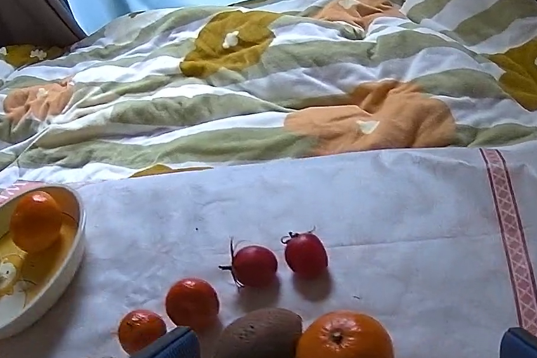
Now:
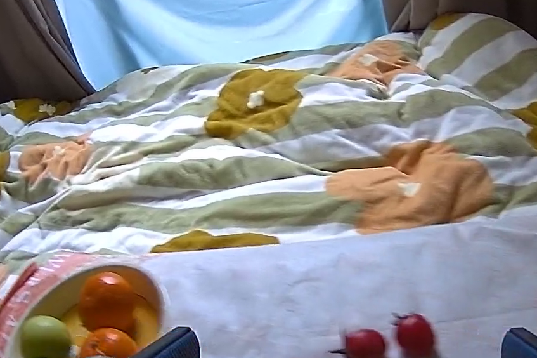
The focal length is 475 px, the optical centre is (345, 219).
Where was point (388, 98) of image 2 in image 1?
[361, 38]
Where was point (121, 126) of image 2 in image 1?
[103, 68]
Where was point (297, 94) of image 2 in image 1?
[270, 34]
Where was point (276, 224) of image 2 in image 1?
[233, 158]
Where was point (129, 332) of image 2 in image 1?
[53, 246]
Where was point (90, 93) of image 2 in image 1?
[81, 38]
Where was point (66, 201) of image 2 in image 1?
[44, 140]
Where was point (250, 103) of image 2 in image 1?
[225, 43]
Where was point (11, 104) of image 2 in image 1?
[2, 50]
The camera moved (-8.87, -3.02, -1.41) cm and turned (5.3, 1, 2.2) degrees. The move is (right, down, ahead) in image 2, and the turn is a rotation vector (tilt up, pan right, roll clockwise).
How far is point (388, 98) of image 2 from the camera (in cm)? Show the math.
Same point in image 1: (361, 38)
Lens distortion: too large to triangulate
Depth by eye ~ 100.5 cm
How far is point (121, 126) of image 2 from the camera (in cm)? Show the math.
Same point in image 1: (103, 68)
Lens distortion: too large to triangulate
Depth by eye ~ 115.2 cm
